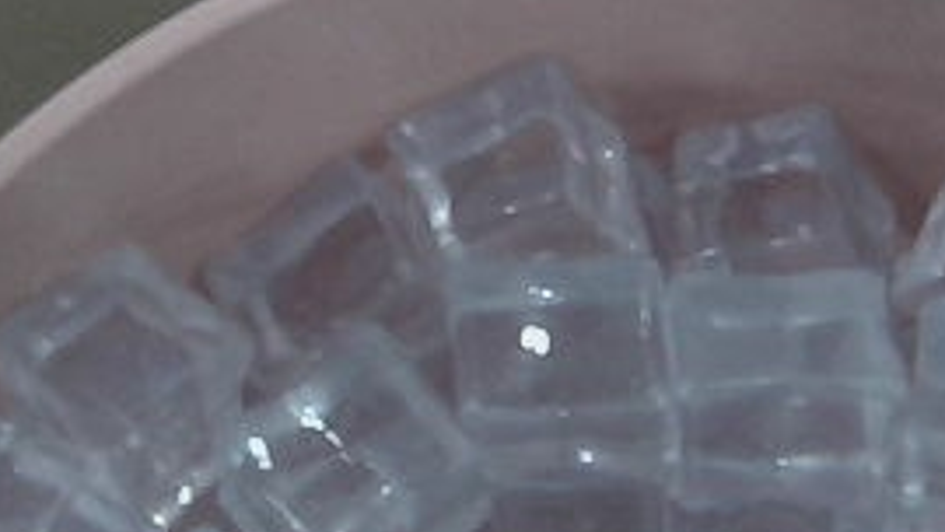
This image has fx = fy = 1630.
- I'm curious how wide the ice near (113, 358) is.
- 2.6 cm
